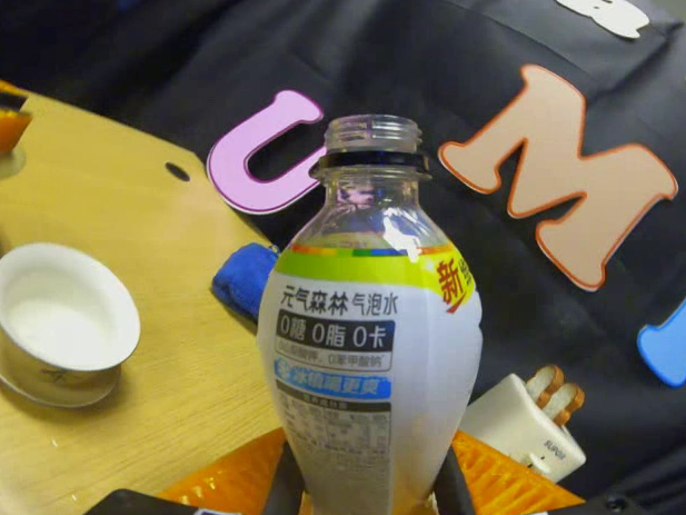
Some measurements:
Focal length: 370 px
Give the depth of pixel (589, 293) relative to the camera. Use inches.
24.3 in
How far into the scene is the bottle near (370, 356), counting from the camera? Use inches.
2.8 in
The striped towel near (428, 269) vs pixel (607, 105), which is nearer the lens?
not found
